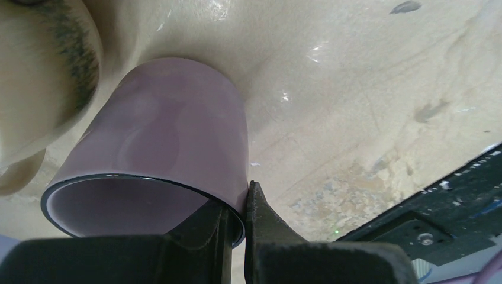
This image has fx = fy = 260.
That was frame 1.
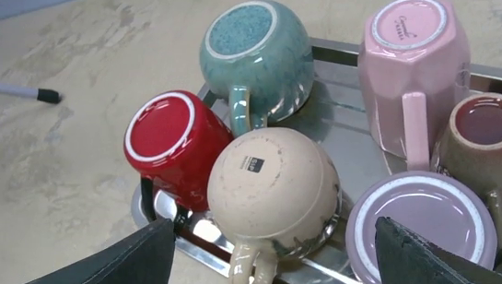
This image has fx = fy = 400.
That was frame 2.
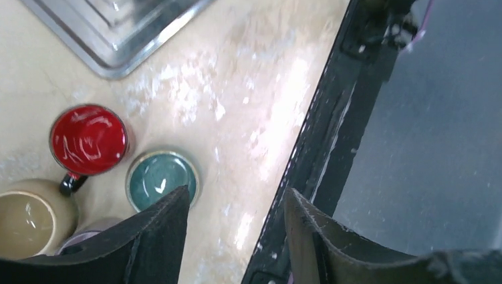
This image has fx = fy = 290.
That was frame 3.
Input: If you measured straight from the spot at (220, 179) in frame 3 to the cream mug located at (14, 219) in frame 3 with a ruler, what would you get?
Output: 27.6 cm.
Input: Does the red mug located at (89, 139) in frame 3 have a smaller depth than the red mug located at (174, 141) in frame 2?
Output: No.
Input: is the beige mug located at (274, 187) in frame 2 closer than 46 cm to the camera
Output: Yes.
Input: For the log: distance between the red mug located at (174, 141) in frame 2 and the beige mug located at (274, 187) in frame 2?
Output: 10.5 cm.
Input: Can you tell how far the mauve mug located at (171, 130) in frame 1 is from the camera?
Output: 10.8 cm.
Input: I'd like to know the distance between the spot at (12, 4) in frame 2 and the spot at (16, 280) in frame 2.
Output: 58.3 cm.
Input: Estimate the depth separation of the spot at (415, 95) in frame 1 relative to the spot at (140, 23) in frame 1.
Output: 2.2 cm.
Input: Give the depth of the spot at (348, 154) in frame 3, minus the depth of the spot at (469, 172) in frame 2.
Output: 27.1 cm.
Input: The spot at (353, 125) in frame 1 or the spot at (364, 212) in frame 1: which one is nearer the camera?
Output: The spot at (353, 125) in frame 1.
